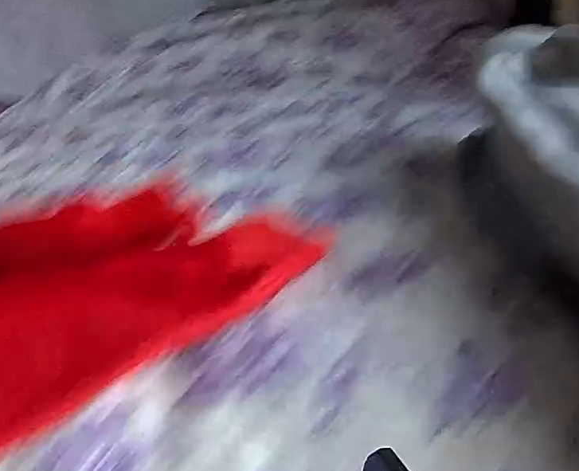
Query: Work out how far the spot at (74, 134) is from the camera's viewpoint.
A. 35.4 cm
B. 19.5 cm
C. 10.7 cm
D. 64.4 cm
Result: D.
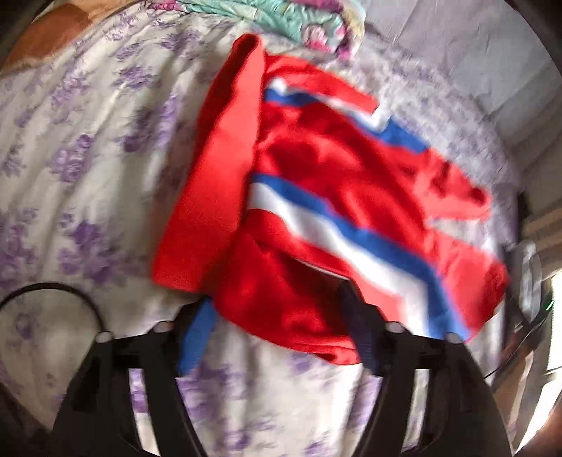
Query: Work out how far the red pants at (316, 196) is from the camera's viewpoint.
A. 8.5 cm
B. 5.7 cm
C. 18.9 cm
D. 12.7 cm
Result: D.
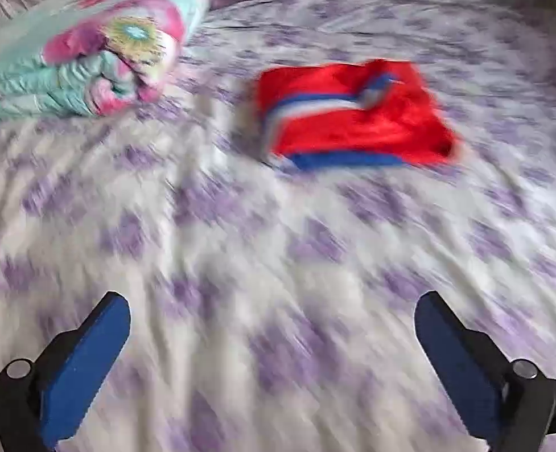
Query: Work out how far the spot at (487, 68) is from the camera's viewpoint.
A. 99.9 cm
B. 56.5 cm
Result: B.
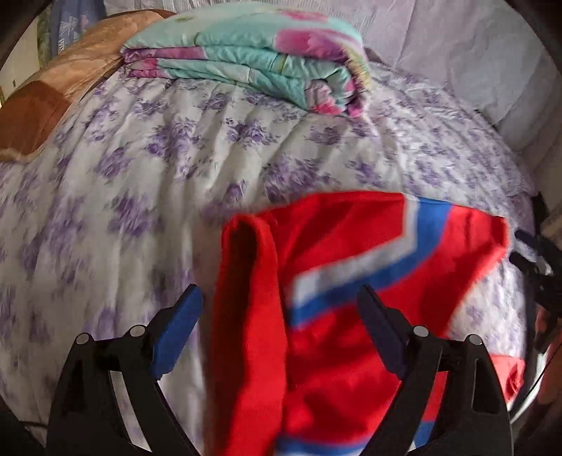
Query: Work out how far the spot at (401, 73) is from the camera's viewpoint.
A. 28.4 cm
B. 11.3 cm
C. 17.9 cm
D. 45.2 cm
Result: D.
